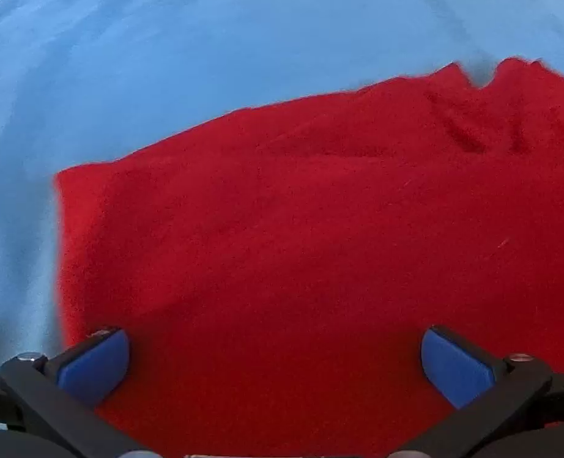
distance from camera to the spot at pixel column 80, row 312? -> Estimated at 15.0 centimeters.
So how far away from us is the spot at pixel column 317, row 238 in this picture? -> Close to 16.9 centimeters.
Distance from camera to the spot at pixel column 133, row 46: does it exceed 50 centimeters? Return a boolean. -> False
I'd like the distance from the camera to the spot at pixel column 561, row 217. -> I'd say 17.2 centimeters.
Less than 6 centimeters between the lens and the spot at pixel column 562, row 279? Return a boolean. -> False
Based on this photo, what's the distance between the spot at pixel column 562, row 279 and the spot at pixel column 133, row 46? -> About 27.5 centimeters, straight-line.
